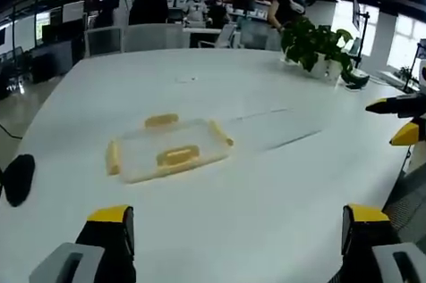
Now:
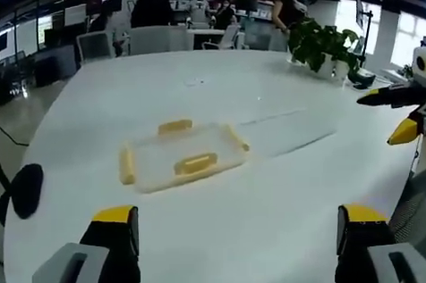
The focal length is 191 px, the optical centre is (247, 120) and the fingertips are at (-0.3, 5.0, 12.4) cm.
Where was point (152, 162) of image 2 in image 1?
[137, 154]
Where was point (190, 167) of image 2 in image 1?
[172, 159]
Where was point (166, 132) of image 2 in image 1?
[151, 126]
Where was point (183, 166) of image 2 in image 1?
[165, 157]
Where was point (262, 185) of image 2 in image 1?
[245, 179]
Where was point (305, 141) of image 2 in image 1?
[292, 138]
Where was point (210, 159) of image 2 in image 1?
[192, 152]
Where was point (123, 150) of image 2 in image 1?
[109, 142]
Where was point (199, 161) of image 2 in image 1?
[180, 153]
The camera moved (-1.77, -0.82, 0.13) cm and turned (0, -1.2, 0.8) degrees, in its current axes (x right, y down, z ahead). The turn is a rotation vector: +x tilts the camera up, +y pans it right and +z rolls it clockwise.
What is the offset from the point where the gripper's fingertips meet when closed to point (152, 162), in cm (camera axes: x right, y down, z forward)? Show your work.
Match in image 1: (137, 154)
Lens distortion: too large to triangulate
Depth by eye ≈ 25.5 cm
Right of the camera ≈ -14.2 cm
Down from the camera ≈ 6.4 cm
Offset = (right, down, depth) − fingertips = (-14.2, 6.4, 25.5) − (-0.3, 5.0, 12.4) = (-13.9, 1.4, 13.1) cm
Would the fingertips close on that exact spot? no
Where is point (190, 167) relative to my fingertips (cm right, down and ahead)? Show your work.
Match in image 1: (172, 159)
Lens distortion: too large to triangulate
Depth by eye ≈ 23.4 cm
Right of the camera ≈ -7.4 cm
Down from the camera ≈ 6.2 cm
Offset = (right, down, depth) − fingertips = (-7.4, 6.2, 23.4) − (-0.3, 5.0, 12.4) = (-7.1, 1.2, 11.0) cm
Would the fingertips close on that exact spot? no
